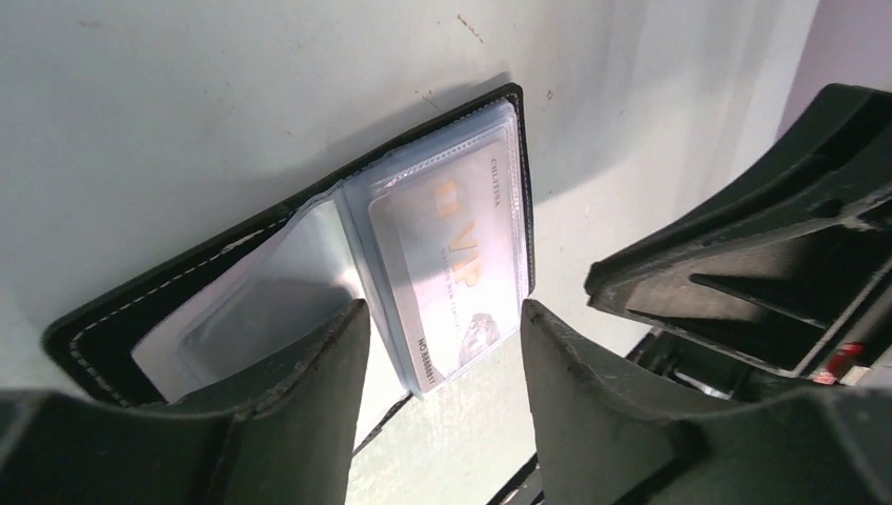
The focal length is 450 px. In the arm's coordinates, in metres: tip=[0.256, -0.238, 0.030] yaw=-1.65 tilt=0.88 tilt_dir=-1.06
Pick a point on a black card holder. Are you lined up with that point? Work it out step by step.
Black card holder: at (90, 339)
Going straight down, the gripper lands at: (424, 298)
Error right in the picture: about -0.087 m
Error up in the picture: about 0.021 m (measured in the arm's xy plane; from this camera angle, the point appears below the landing spot)
Picture right, in the arm's axes = (cos(yaw), sin(yaw)) = (cos(-1.65), sin(-1.65)) = (-0.079, -0.997)
Picture up, in the arm's axes = (-sin(yaw), cos(yaw)) = (0.997, -0.079)
Move = error right * picture right + error up * picture up = -0.087 * (-0.079, -0.997) + 0.021 * (0.997, -0.079) = (0.028, 0.085) m
Goal = tip + move = (0.256, -0.238) + (0.028, 0.085) = (0.284, -0.153) m
Length of the move = sqrt(0.028^2 + 0.085^2) = 0.089 m
Lined up (within 0.02 m)? 0.089 >= 0.02, so no
